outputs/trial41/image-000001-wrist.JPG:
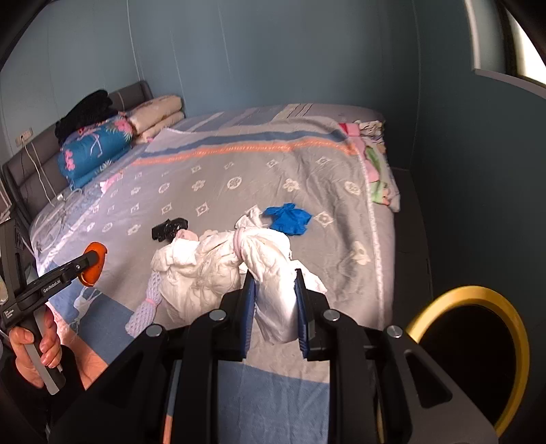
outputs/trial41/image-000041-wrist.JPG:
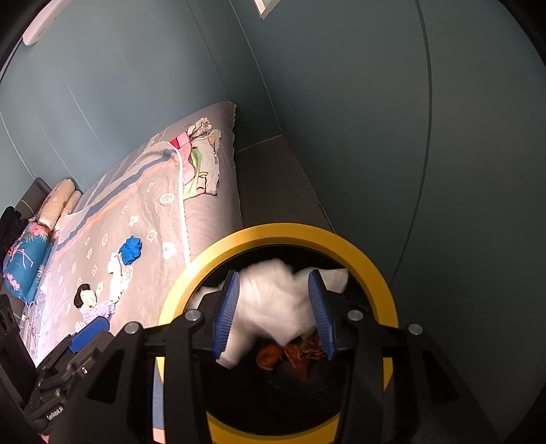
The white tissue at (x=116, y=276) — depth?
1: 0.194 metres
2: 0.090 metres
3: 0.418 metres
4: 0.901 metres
3
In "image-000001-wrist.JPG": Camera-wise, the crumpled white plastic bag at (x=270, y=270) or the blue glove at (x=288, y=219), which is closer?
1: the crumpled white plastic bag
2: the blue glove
1
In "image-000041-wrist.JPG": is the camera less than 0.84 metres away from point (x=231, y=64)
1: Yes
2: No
2
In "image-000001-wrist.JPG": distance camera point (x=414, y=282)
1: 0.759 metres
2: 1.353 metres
1
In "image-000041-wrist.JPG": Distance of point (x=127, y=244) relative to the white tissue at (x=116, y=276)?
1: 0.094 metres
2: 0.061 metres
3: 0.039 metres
1
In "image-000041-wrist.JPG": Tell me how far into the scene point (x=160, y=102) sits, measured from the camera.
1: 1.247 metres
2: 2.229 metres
1
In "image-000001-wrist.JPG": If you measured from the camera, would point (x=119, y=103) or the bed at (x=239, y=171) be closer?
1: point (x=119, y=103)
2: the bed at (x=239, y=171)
2
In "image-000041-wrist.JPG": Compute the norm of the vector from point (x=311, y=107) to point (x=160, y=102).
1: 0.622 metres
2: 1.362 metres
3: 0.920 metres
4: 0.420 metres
2
